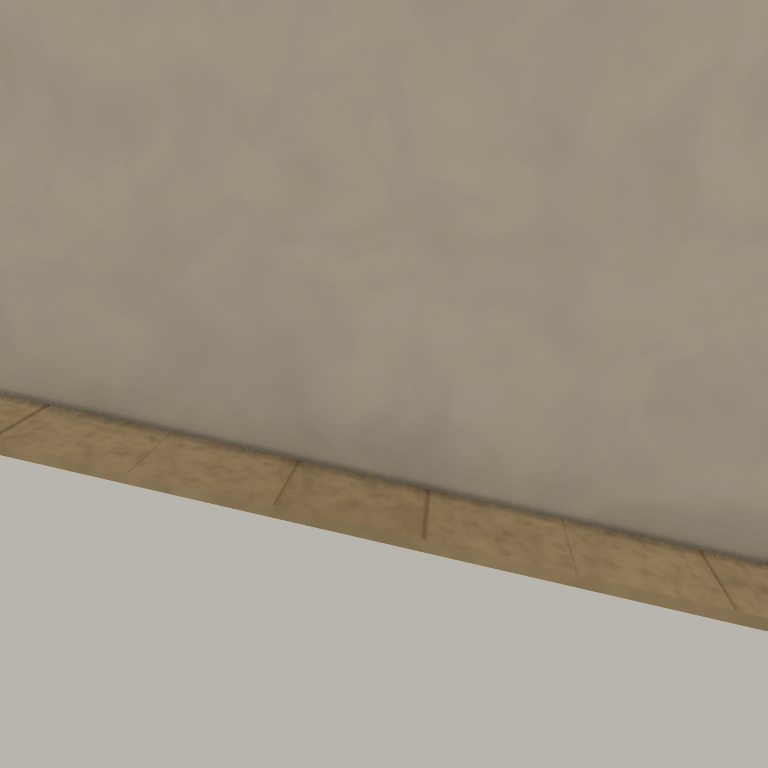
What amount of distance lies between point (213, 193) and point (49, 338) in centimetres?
86.1

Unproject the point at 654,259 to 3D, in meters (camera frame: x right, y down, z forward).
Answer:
(0.816, -0.375, 1.682)

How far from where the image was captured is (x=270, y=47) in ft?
5.277

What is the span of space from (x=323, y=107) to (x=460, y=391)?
3.246 feet

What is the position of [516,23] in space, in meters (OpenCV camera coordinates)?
(0.358, -0.975, 1.509)

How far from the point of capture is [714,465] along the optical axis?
6.224 feet

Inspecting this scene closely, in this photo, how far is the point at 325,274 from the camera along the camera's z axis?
6.009 ft

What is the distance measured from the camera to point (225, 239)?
1832 millimetres

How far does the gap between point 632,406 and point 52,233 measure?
2046 mm

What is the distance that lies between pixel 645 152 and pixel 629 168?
0.056 m

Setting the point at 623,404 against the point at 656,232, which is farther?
the point at 623,404

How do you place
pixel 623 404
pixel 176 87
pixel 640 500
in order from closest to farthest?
pixel 176 87
pixel 623 404
pixel 640 500

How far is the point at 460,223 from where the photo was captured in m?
1.717

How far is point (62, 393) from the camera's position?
7.008ft

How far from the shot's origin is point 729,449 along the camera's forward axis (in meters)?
1.869

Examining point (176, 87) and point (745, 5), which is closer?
point (745, 5)

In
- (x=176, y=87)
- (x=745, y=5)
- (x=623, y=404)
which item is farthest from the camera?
(x=623, y=404)

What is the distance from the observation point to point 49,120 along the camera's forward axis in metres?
1.766

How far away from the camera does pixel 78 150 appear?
178.9cm

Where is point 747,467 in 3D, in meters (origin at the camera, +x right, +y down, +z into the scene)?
(1.228, 0.282, 1.884)

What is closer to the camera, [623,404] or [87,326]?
[623,404]

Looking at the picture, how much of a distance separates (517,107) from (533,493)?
4.179 ft

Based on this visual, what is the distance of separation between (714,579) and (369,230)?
5.346 feet
